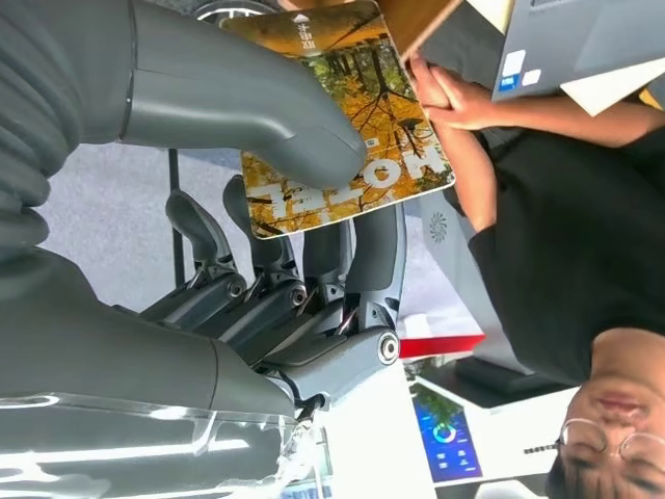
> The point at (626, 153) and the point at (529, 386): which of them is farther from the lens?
The point at (529, 386) is the more distant one.
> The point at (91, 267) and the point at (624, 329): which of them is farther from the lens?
The point at (91, 267) is the more distant one.
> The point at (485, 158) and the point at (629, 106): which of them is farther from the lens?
The point at (485, 158) is the more distant one.
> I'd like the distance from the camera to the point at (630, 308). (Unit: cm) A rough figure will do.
Around 61 cm.
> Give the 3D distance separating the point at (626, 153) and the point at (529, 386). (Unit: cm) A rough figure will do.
roughly 53 cm
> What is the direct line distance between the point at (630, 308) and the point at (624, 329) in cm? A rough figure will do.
About 3 cm apart.
